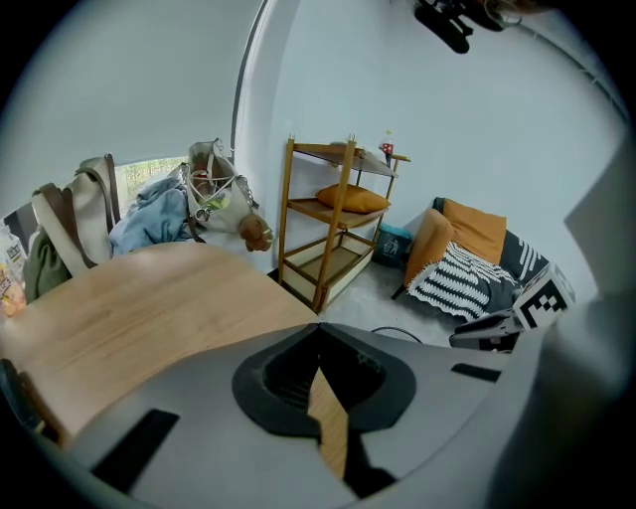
### Which is nearer in depth, the spot at pixel (305, 142) or the spot at pixel (367, 291)?
the spot at pixel (305, 142)

### Please identify which of the spot at pixel (243, 265) and the spot at pixel (210, 181) is nearest the camera.
the spot at pixel (243, 265)

### Is the spot at pixel (181, 203) farther from the camera than the spot at pixel (298, 146)? Reply YES or NO.
NO

### Where along the depth axis is the spot at pixel (261, 210), counting from the camera (cm)?
54.7 cm

### How far is the spot at pixel (261, 210) to the spot at pixel (210, 181) (cm)?
21.0 cm

